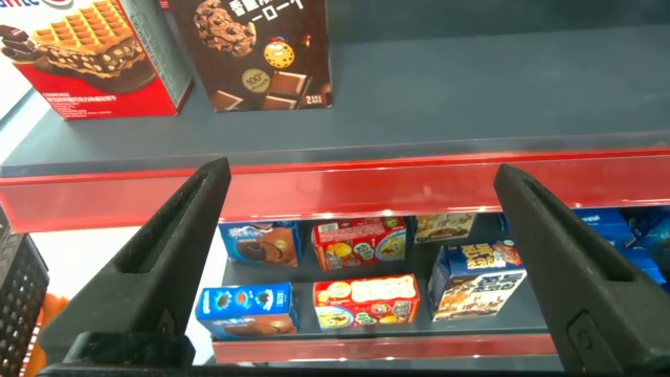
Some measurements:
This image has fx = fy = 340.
the spot at pixel (241, 287) depth: 47.2cm
measured depth of the spot at pixel (453, 316): 49.3cm
Distance (the spot at pixel (501, 326), the spot at pixel (473, 287)): 11.3cm
distance from camera to the spot at pixel (499, 330): 48.4cm
